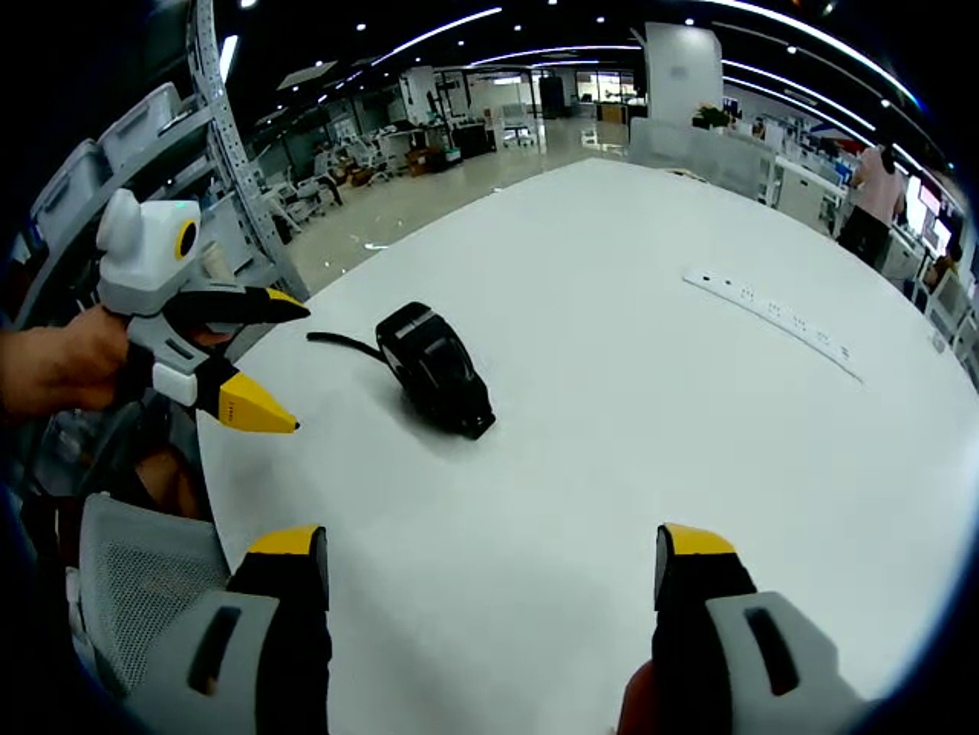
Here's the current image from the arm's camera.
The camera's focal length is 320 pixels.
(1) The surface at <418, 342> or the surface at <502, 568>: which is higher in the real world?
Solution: surface at <418, 342>
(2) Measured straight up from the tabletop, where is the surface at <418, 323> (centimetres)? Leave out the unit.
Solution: 8.2
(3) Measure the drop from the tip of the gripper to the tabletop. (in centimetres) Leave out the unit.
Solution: 7.9
